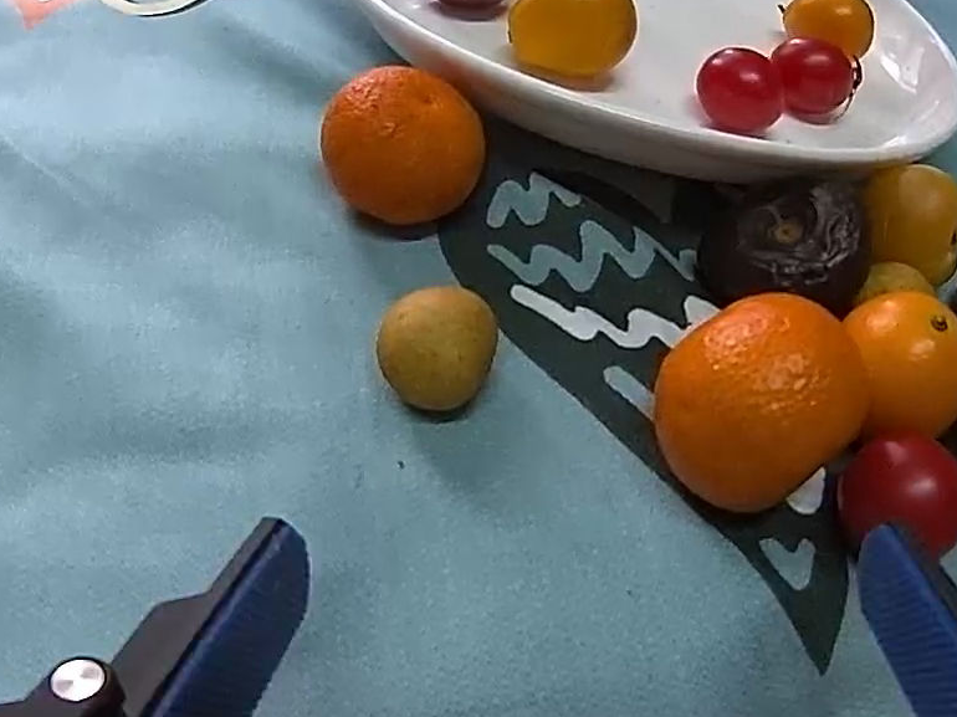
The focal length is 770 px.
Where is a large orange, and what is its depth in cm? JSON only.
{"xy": [763, 393], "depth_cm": 14.0}
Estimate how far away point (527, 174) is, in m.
0.21
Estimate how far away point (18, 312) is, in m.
0.15
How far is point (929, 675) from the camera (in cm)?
8.5
